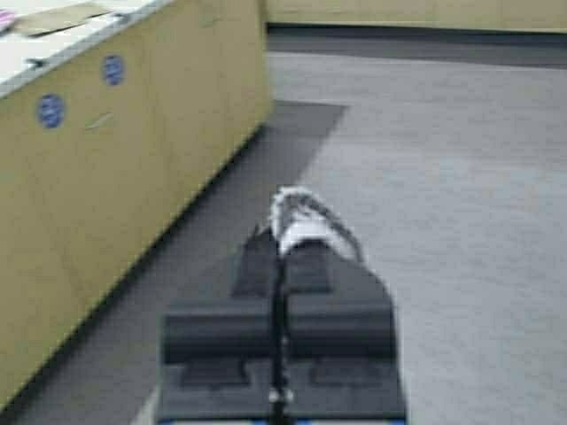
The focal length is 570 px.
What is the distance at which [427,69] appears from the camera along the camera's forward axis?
312.3 cm

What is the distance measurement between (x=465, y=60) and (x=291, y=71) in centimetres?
98.3

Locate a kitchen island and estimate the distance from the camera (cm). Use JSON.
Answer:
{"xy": [114, 178], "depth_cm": 174.1}

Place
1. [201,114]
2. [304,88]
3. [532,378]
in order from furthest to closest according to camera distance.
1. [304,88]
2. [201,114]
3. [532,378]

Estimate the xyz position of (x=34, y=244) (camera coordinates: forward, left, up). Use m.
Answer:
(1.488, 0.714, -0.116)

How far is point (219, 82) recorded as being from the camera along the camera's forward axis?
2.212m

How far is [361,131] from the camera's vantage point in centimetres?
261.7

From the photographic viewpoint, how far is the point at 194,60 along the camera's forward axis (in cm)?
202.8

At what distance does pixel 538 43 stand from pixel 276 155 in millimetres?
1804

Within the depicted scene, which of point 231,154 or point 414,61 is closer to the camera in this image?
point 231,154

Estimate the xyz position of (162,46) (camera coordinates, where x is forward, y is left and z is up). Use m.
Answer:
(1.847, 0.467, 0.505)

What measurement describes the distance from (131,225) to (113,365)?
1.485ft

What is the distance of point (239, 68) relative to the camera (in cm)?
233.7

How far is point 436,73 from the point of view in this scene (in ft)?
10.092

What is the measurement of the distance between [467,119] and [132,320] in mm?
1711

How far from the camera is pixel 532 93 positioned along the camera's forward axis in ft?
9.073

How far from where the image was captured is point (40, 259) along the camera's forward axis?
1.517 metres
